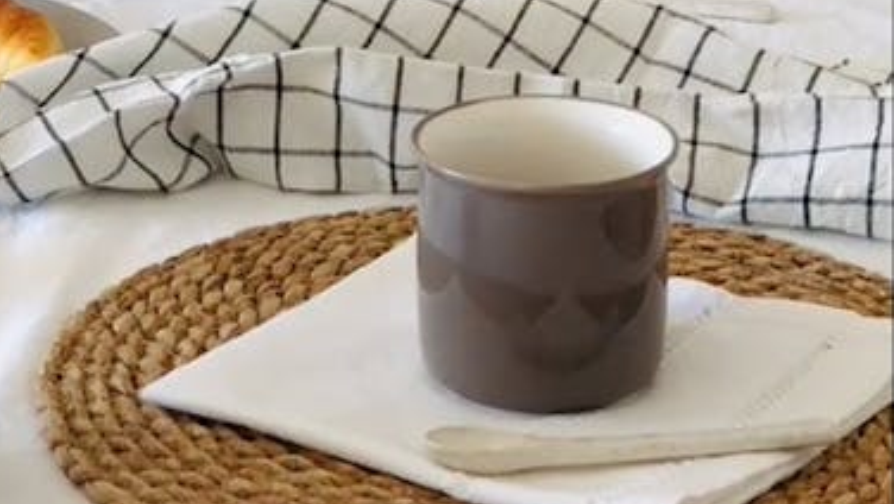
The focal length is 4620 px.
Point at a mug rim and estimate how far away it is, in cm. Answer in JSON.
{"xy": [543, 184], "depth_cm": 152.2}
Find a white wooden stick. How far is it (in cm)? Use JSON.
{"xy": [605, 448], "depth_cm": 148.1}
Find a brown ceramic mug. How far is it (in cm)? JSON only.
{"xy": [543, 250], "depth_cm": 150.0}
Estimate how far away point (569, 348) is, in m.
1.502
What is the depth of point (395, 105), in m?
1.729
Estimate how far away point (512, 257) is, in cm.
150.0
